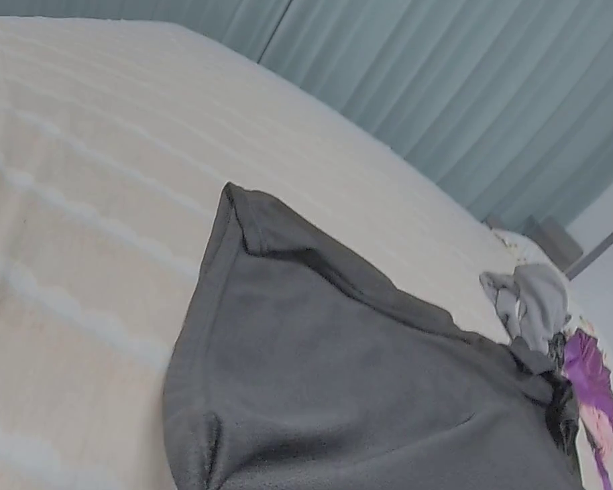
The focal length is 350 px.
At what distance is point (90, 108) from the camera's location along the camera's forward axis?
12.65 inches

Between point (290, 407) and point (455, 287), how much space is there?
467 millimetres

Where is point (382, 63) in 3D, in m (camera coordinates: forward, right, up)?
(1.496, 0.351, 0.776)

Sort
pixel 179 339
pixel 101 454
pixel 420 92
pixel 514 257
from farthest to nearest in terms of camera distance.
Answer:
1. pixel 420 92
2. pixel 514 257
3. pixel 179 339
4. pixel 101 454

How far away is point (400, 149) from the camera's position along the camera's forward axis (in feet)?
5.480

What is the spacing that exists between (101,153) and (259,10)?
4.794 feet

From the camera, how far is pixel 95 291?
0.552 feet

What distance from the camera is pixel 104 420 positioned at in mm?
121

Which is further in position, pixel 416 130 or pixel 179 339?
pixel 416 130

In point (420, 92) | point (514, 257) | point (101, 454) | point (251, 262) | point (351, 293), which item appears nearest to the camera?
point (101, 454)

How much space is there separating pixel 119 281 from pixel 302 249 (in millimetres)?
159

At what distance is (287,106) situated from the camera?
844 mm

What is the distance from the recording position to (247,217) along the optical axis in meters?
0.294

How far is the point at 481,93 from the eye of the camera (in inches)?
60.05

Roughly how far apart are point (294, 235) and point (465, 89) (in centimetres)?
157.4

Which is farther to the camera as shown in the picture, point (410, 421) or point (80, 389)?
point (410, 421)

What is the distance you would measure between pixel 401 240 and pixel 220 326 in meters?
0.409

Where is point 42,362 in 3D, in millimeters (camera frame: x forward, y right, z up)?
(121, -118, -50)

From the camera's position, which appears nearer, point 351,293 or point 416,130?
point 351,293

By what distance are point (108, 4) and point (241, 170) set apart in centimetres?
166.3

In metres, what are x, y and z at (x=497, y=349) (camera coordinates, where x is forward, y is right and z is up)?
(0.431, 0.252, -0.121)

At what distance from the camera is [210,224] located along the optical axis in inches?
11.09

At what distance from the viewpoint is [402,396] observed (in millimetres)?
249
